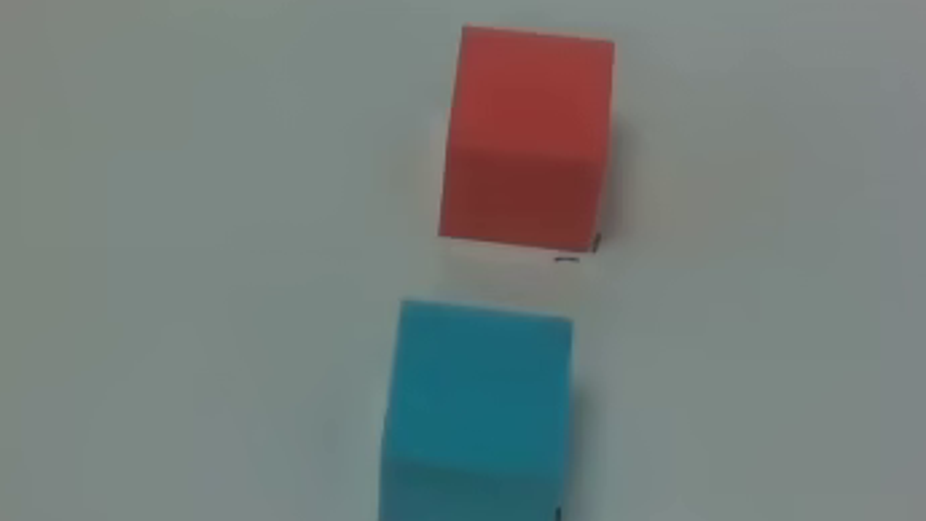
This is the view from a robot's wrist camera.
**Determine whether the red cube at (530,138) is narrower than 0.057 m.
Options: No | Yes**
Yes

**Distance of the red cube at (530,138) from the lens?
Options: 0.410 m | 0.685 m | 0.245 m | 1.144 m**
0.410 m

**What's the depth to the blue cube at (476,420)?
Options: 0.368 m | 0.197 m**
0.368 m

